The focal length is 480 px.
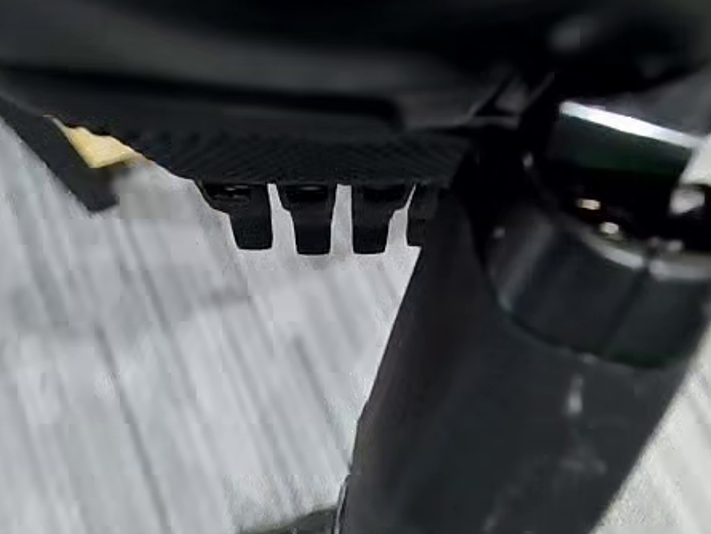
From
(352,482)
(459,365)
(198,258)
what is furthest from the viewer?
(198,258)

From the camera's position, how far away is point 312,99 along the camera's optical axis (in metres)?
0.06

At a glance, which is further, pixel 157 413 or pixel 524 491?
pixel 157 413

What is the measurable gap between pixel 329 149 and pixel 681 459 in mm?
731

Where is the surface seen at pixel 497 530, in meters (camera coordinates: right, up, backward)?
(0.019, -0.035, -0.062)

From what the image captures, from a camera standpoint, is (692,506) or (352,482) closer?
(352,482)

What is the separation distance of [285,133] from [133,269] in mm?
659

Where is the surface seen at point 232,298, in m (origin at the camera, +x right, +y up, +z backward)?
(-0.167, -0.042, -0.651)

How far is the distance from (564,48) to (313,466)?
0.60 metres

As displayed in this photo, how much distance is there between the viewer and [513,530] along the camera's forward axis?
0.06m

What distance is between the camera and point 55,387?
23.39 inches

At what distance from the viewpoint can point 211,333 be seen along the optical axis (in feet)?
2.08

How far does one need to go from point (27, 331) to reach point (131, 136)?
2.228 ft

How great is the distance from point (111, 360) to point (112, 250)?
15.2cm

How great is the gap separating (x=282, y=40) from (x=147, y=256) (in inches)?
26.48

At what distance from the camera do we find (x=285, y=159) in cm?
7.6

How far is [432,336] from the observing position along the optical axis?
0.06 metres

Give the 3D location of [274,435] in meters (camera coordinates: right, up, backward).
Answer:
(-0.104, -0.212, -0.593)

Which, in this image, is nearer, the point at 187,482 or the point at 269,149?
the point at 269,149

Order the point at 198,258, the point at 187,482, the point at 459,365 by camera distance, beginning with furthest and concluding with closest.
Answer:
the point at 198,258
the point at 187,482
the point at 459,365

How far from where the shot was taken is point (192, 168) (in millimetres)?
80

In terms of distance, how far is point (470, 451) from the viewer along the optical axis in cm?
5.9

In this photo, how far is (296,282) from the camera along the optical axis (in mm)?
664
